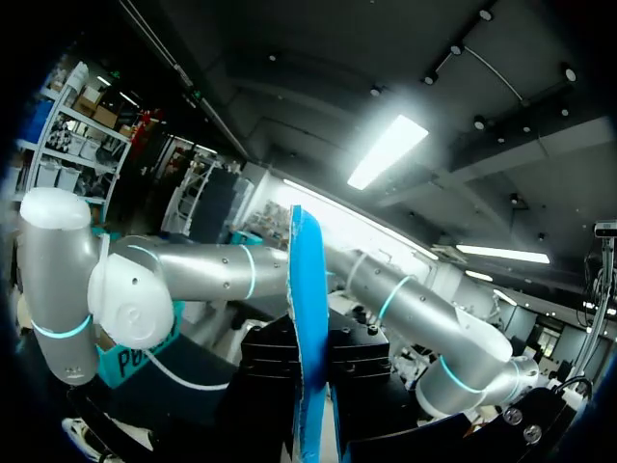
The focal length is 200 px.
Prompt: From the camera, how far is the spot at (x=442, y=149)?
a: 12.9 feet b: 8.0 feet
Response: b

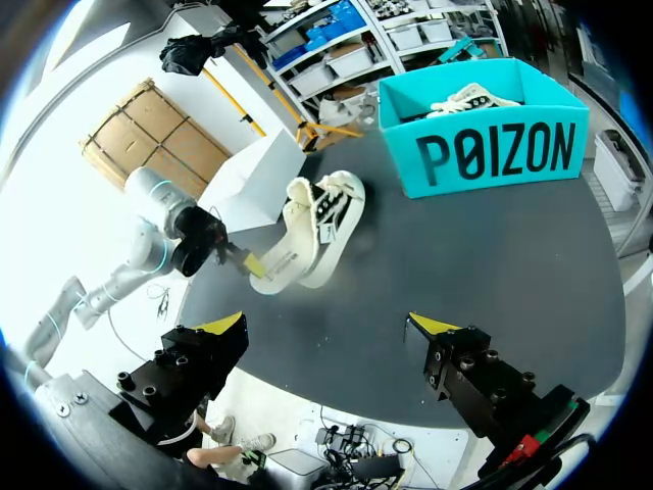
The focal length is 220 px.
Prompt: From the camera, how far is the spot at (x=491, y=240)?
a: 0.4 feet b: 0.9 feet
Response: b

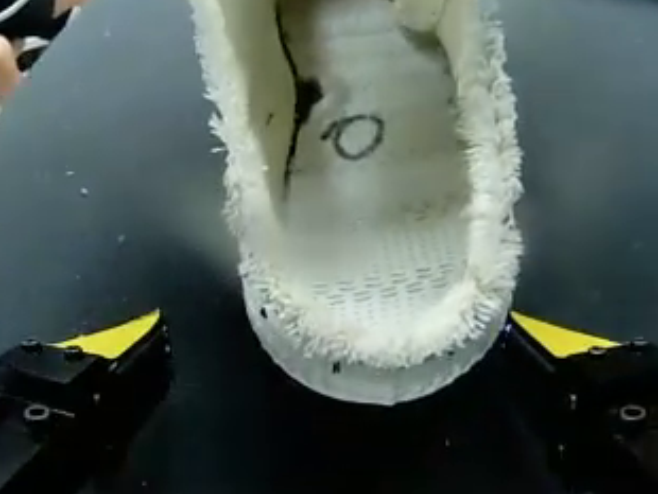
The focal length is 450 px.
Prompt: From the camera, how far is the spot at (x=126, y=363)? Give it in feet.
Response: 0.3 feet

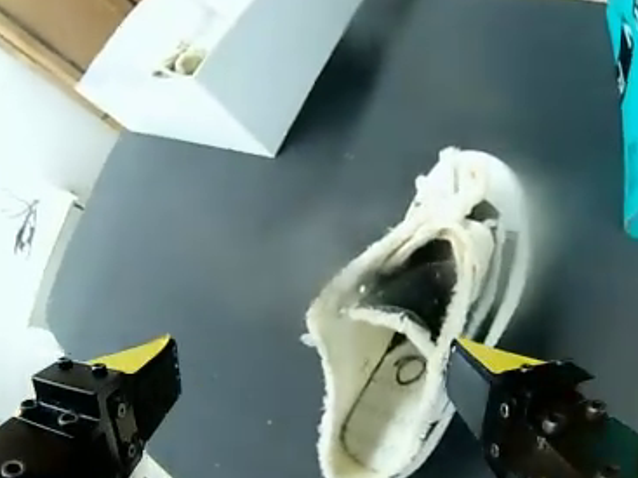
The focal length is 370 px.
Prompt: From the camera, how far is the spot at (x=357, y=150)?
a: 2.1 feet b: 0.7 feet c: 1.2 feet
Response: c

